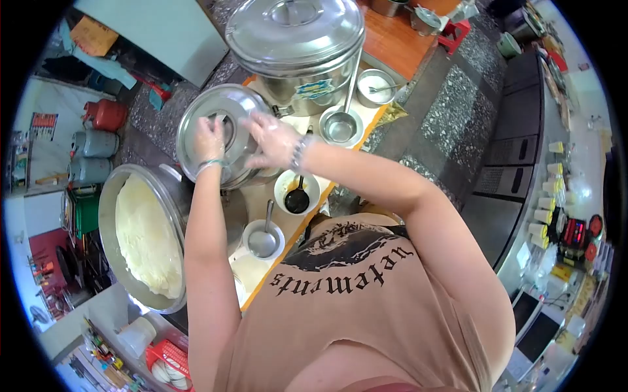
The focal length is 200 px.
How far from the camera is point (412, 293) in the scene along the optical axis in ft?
0.581

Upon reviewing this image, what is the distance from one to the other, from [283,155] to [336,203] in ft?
3.625

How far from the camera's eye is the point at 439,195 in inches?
9.43

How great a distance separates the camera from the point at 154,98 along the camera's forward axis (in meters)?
1.265

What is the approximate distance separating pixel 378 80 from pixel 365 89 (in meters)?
0.076

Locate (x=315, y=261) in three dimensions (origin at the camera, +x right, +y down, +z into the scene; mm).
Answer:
(3, 87, 276)

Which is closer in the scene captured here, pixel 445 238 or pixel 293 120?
pixel 445 238

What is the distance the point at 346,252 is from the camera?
0.869 feet

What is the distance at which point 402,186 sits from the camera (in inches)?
10.75

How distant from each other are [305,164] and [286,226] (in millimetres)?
577

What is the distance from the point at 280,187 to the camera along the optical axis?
0.771 meters

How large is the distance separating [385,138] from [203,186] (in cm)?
133.8

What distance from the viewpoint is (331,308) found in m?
0.198

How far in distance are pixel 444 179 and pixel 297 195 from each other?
129.3 cm

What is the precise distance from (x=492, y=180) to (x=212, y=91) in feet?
5.664

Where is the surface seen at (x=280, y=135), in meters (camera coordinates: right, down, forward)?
(-0.059, -0.113, 0.340)

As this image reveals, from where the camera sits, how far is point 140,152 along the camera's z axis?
4.643 ft

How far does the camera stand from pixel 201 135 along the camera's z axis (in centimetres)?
37.9

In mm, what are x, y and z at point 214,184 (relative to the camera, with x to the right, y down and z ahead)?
(-196, -30, 363)
